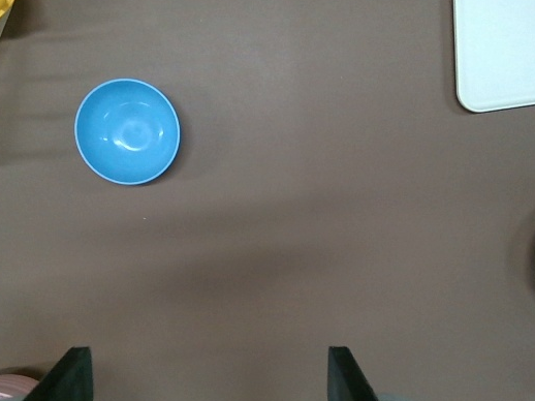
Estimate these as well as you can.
Query: Compared with the jaws, is the blue bowl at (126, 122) on the left or the right?
Result: Left.
Query: how far in front of the tool tip is the blue bowl, along the approach
Result: 399 mm.
Query: vertical gripper-frame offset to the blue bowl?
Result: Up 140 mm.
